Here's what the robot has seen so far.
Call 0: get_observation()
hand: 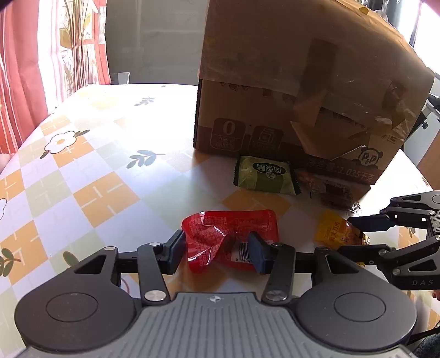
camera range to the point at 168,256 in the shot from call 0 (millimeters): 102
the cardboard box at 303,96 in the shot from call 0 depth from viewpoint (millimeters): 180
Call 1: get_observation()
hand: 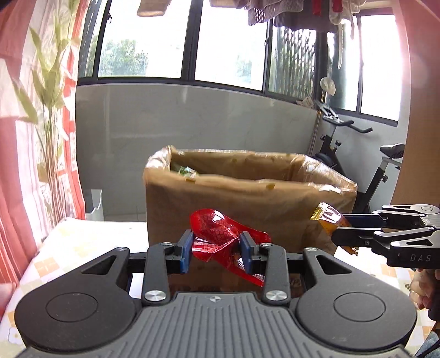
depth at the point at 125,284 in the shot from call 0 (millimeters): 134
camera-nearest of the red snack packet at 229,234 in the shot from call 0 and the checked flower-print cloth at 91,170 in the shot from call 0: red snack packet
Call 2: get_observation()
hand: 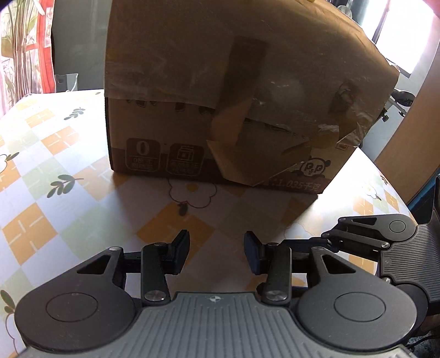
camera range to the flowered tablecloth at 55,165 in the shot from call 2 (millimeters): 199
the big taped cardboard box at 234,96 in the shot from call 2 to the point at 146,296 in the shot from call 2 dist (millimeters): 154
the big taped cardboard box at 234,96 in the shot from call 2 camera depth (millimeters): 159
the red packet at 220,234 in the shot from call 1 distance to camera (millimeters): 145
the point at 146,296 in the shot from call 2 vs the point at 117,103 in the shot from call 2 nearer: point at 146,296 in the shot from call 2
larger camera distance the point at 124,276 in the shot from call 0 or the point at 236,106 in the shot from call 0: point at 236,106 in the shot from call 0
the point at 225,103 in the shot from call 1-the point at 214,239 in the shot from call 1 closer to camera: point at 214,239 in the shot from call 1
